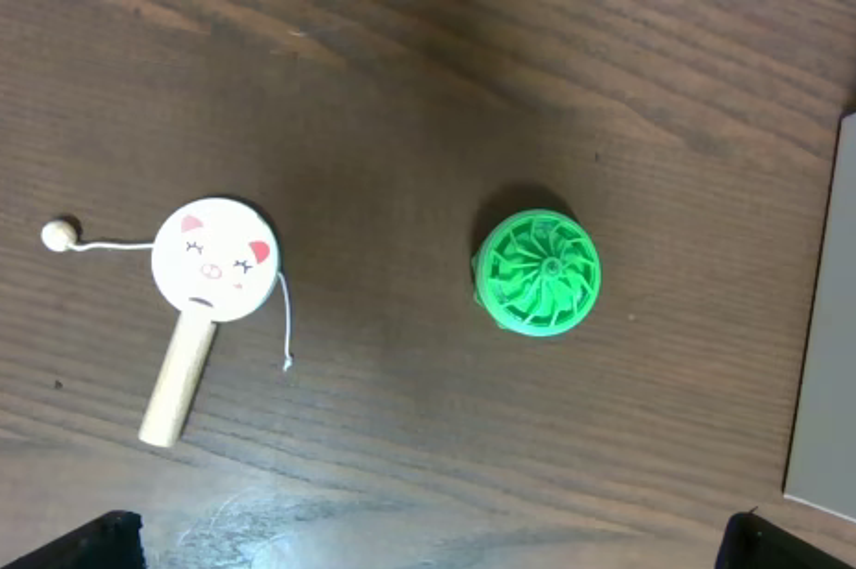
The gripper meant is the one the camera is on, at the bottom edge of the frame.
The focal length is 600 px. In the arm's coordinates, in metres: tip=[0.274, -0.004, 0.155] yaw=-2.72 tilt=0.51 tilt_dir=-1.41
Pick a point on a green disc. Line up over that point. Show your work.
Green disc: at (538, 274)
Going straight down, the gripper lands at: (364, 424)
Gap right in the image ≈ 0.068 m
Gap up in the image ≈ 0.063 m
Image right, in the arm's axes = (cos(yaw), sin(yaw)) = (cos(-2.72), sin(-2.72)) = (-0.912, -0.409)
Image up, in the arm's axes = (-sin(yaw), cos(yaw)) = (0.409, -0.912)
Move = gap right × image right + gap up × image up = 0.068 × (-0.912, -0.409) + 0.063 × (0.409, -0.912) = (-0.036, -0.085) m
New position = tip + move = (0.274, -0.004) + (-0.036, -0.085) = (0.238, -0.089) m
Distance to move = √((-0.036)² + (-0.085)²) = 0.092 m
Already lined up (within 0.02 m)? 0.092 ≥ 0.02, so no
